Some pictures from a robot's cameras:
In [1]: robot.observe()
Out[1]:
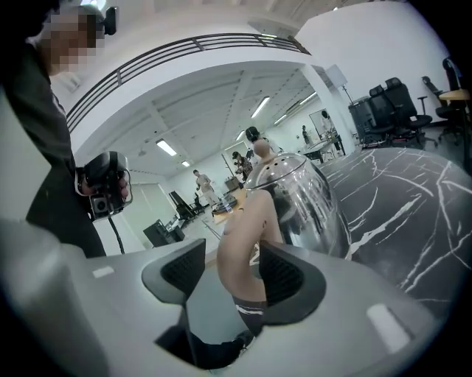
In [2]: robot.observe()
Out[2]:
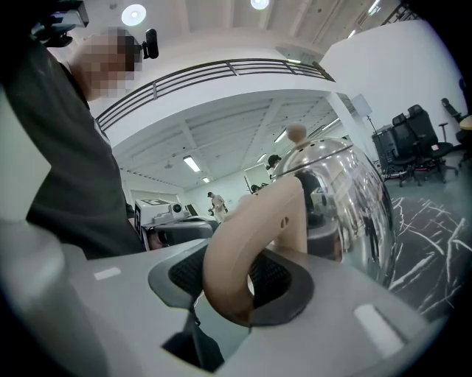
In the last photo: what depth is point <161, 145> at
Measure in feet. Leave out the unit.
6.8
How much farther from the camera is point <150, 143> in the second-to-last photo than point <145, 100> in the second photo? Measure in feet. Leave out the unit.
3.4
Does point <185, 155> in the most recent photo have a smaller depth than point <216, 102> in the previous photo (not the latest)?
No.
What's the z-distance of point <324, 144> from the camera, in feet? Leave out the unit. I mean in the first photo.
5.6
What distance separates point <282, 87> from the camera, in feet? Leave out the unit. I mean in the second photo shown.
4.9
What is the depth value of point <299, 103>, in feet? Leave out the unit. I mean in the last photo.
7.7
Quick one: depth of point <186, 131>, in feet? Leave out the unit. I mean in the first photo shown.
9.8
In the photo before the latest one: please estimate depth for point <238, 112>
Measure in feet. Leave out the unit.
11.7
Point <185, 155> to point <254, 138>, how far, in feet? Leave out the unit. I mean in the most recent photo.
7.7
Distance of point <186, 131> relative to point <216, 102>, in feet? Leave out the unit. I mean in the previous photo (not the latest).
4.0
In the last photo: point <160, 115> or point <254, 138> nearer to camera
point <160, 115>
